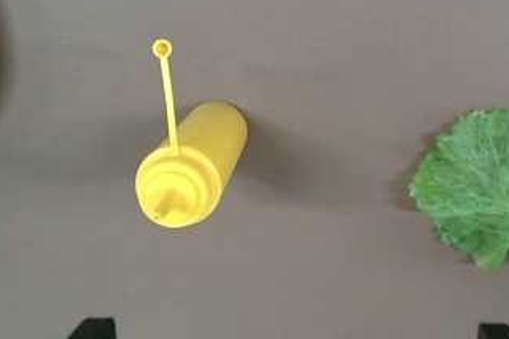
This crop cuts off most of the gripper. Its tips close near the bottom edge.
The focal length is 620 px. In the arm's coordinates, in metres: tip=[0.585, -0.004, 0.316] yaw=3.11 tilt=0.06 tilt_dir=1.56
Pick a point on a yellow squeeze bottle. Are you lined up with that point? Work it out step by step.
Yellow squeeze bottle: at (185, 174)
Going straight down, the gripper lands at: (324, 120)
Error right in the picture ≈ -0.071 m
Error up in the picture ≈ -0.001 m
Picture right, in the arm's axes = (cos(yaw), sin(yaw)) = (cos(3.11), sin(3.11)) = (-1.000, 0.032)
Picture up, in the arm's axes = (-sin(yaw), cos(yaw)) = (-0.032, -1.000)
Move = error right * picture right + error up * picture up = -0.071 * (-1.000, 0.032) + (-0.001) * (-0.032, -1.000) = (0.071, -0.001) m
New position = tip + move = (0.585, -0.004) + (0.071, -0.001) = (0.656, -0.005) m
Distance to move = sqrt(0.071^2 + (-0.001)^2) = 0.071 m
Lined up (within 0.02 m)? 0.071 >= 0.02, so no
